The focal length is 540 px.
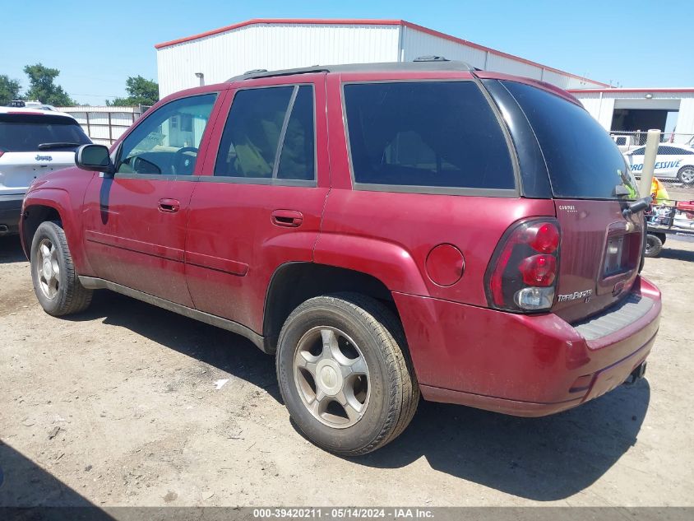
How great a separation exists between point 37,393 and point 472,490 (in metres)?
2.76

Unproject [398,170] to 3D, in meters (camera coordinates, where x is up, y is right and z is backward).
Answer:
(0.45, 0.26, -2.70)

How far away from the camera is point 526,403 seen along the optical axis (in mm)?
2351

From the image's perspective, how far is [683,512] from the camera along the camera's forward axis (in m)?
2.57

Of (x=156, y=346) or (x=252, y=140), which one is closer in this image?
(x=252, y=140)

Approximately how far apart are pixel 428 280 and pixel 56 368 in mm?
2923

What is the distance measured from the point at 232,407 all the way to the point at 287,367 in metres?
0.61

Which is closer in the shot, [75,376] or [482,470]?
[482,470]

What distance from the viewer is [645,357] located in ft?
9.52

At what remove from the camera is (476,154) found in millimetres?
2466

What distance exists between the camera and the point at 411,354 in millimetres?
2568

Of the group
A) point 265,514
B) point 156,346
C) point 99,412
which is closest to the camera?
point 265,514

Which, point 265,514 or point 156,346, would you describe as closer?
point 265,514

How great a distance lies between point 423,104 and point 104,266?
2.88 m

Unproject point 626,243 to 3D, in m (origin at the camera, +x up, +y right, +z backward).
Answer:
(0.09, 1.48, -2.88)

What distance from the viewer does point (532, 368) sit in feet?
7.43

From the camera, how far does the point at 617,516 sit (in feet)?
8.27

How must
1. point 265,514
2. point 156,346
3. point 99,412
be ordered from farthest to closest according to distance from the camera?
point 156,346 > point 99,412 > point 265,514

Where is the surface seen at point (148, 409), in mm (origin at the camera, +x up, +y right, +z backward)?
(-918, -1225, -3353)

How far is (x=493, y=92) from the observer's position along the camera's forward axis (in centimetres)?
251

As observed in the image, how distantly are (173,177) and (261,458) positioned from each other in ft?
6.38

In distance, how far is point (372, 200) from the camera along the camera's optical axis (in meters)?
2.67

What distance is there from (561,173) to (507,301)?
652 millimetres
